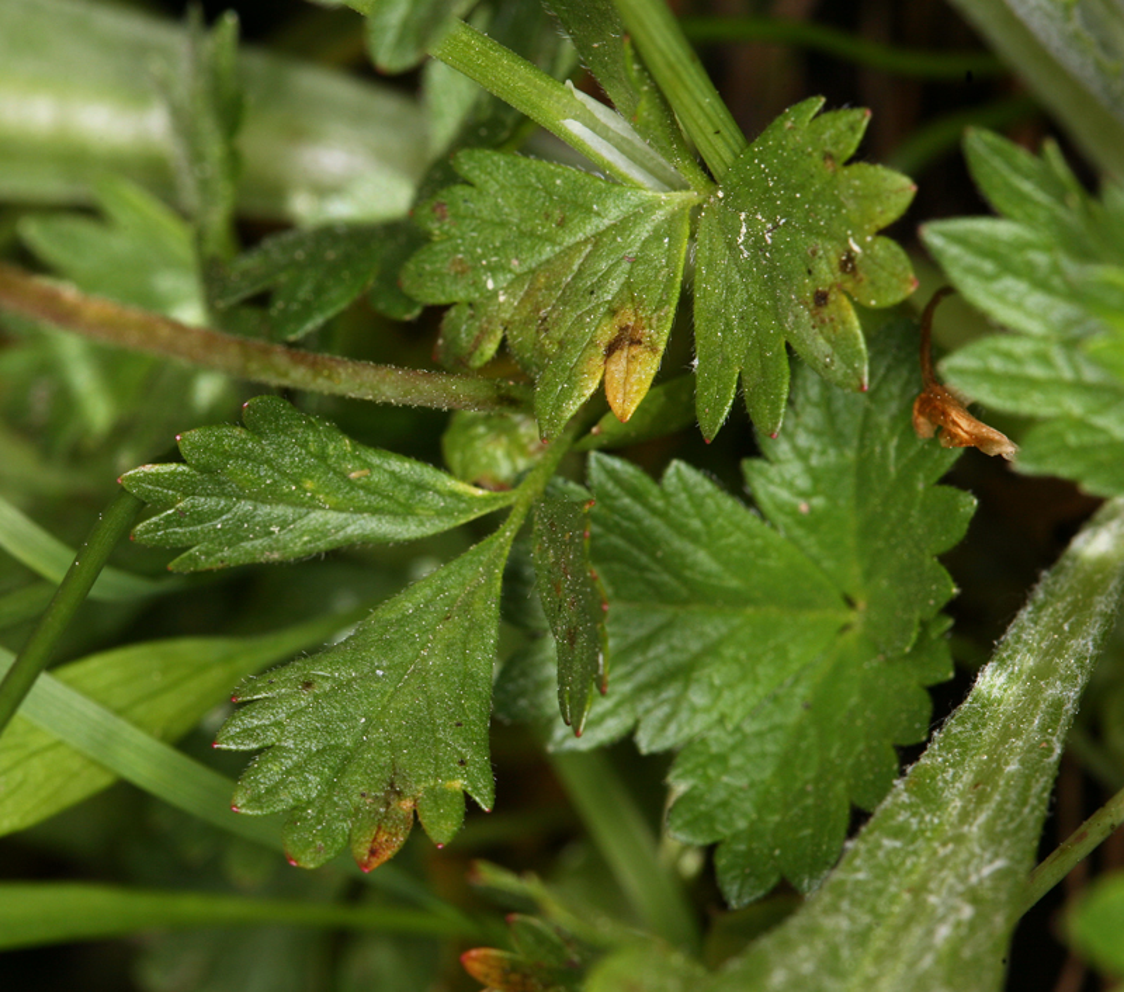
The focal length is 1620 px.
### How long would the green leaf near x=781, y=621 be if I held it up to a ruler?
1.0 in.

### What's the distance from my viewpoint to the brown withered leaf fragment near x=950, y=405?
2.4 in.

